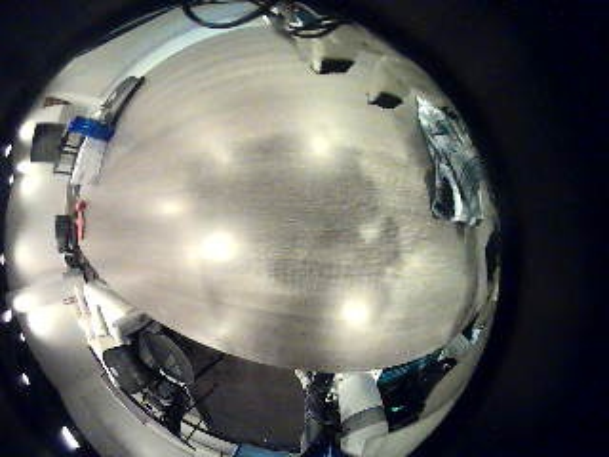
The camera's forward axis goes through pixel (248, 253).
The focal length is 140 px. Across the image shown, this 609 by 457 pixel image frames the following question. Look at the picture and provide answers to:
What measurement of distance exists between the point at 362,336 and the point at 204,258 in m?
0.25

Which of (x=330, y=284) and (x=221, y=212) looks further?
(x=221, y=212)

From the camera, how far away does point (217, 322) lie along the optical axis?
210mm

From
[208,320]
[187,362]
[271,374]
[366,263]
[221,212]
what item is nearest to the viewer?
[366,263]

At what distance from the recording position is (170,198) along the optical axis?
0.703 ft

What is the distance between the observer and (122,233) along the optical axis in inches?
10.87

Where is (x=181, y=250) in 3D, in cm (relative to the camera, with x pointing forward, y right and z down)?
(21.6, -10.7, -0.5)

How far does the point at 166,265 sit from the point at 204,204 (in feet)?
0.42

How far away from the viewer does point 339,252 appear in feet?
0.48

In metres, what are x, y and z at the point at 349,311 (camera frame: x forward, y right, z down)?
(0.149, 0.127, 0.073)

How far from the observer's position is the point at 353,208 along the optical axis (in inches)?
5.37

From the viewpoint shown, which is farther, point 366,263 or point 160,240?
point 160,240

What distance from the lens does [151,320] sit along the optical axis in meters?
1.06

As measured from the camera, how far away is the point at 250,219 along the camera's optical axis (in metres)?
0.18

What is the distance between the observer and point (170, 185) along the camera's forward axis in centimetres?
21.2

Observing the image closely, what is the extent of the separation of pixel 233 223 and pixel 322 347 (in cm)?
21.3

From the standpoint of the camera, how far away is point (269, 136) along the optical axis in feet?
0.51

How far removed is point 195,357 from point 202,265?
66.64 inches

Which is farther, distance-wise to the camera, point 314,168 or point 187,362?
point 187,362

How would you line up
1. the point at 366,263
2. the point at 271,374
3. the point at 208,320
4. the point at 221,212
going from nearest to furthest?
the point at 366,263
the point at 221,212
the point at 208,320
the point at 271,374

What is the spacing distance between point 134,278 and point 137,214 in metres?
0.15

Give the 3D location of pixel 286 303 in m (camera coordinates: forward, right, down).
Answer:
(0.173, 0.049, 0.065)

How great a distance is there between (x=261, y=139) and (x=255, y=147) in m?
0.01
